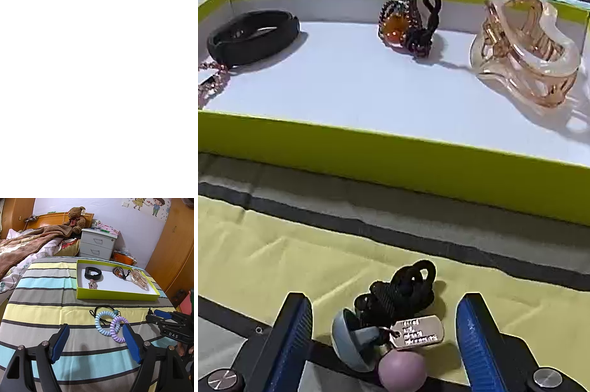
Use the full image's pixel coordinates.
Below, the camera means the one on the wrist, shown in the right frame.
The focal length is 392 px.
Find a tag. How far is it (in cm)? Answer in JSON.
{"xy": [397, 333], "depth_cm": 11.4}
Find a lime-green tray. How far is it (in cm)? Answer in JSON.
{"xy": [372, 155], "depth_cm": 15.1}
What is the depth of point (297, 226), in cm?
15.9
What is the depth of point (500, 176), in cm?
13.9
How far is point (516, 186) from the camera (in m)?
0.14
